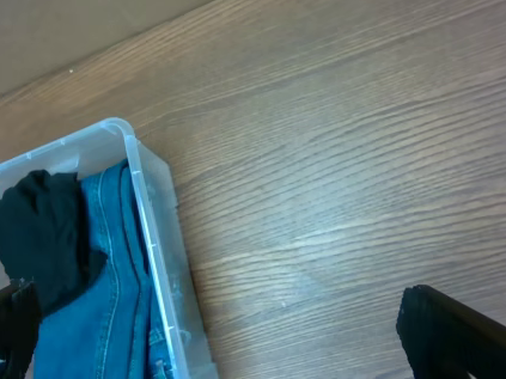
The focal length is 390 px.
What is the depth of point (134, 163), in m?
0.420
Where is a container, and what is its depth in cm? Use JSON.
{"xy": [91, 150], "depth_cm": 47.2}
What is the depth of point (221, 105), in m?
0.553
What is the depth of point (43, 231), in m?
0.464
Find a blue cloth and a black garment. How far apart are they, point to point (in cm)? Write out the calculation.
Blue cloth: at (96, 332), depth: about 46.3 cm
Black garment: at (37, 216), depth: about 46.4 cm
Gap in the image plane: about 15.6 cm
Depth gap = 46.4 - 46.3 = 0.1 cm
Distance = sqrt(gap in the image plane^2 + depth gap^2) = sqrt(15.6^2 + 0.1^2) = 15.6 cm
